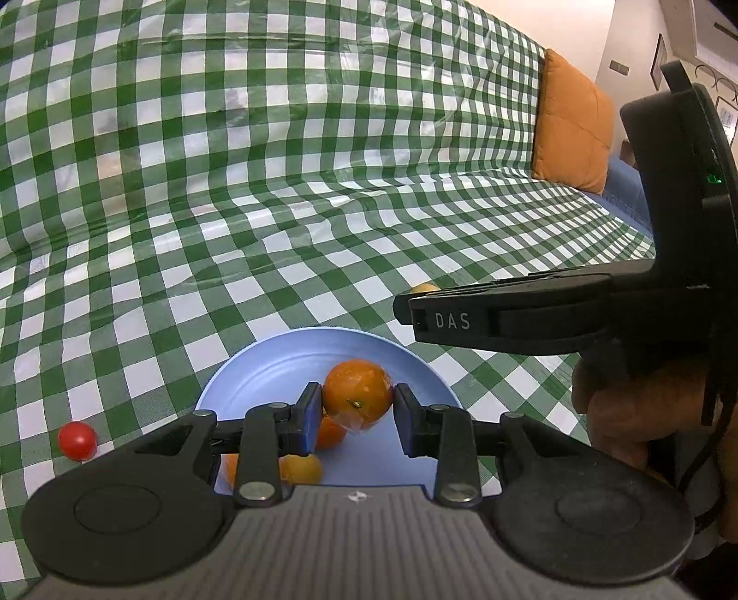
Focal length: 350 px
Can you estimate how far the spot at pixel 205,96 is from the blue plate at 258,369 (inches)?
14.5 in
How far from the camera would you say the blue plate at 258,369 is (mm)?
262 mm
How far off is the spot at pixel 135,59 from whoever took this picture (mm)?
265 mm
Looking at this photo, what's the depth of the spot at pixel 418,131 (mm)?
594 mm
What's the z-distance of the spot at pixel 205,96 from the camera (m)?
0.360 m
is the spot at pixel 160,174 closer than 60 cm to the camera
yes
